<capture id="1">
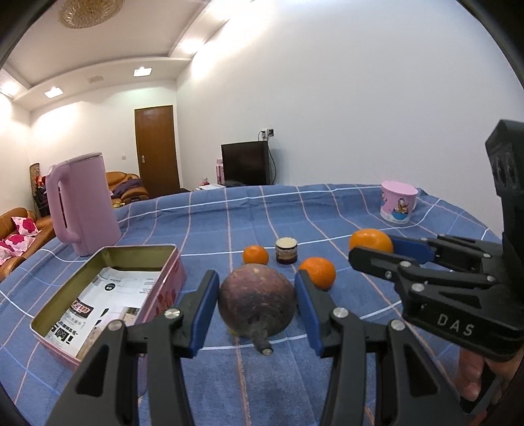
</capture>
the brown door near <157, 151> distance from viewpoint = 148 inches
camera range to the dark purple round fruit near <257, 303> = 4 inches
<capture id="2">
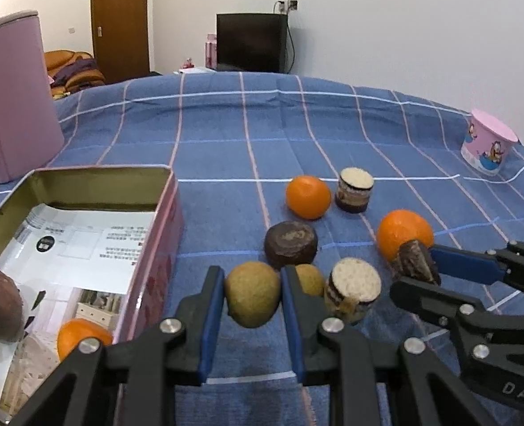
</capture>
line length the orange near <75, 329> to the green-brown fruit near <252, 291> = 4 inches
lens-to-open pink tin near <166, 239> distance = 6 inches
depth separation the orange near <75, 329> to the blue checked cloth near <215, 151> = 8 inches
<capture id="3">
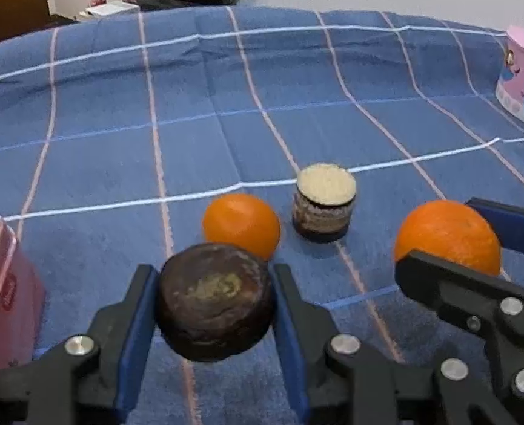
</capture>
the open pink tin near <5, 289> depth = 5 inches
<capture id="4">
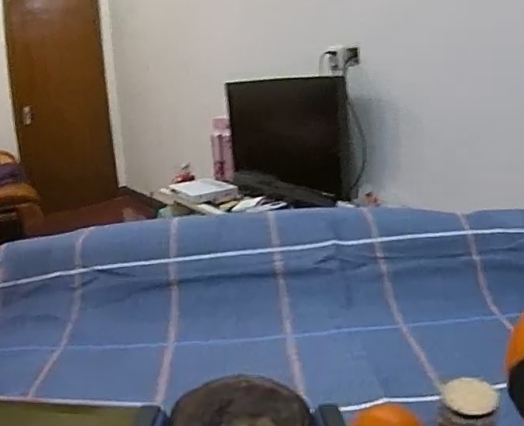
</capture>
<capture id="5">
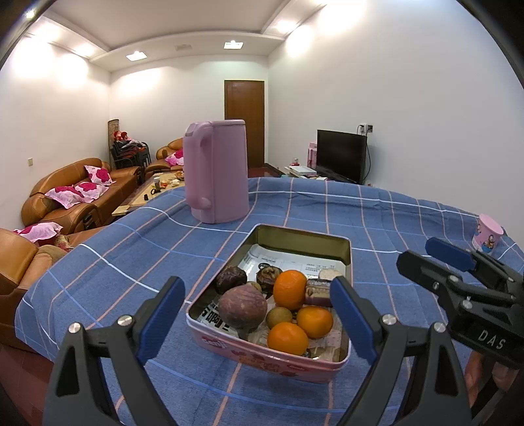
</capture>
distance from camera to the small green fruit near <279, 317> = 7 inches
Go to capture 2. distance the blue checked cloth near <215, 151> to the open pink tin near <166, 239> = 7 inches
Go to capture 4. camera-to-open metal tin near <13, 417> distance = 8 inches
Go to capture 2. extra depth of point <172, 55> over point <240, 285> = 114 inches
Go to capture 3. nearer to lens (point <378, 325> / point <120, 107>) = point <378, 325>
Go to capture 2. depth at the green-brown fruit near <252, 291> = 4 inches
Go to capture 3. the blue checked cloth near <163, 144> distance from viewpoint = 10 inches
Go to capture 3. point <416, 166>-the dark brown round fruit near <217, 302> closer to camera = the dark brown round fruit near <217, 302>
